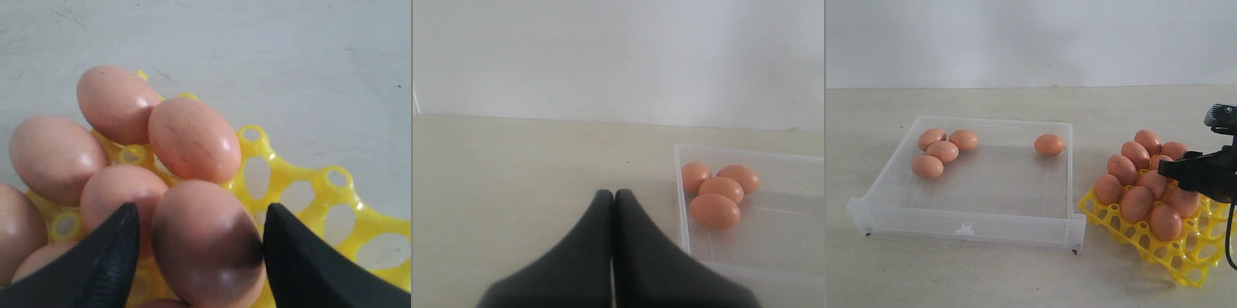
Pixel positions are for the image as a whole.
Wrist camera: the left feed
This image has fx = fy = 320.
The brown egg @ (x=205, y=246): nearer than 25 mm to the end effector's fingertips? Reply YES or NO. YES
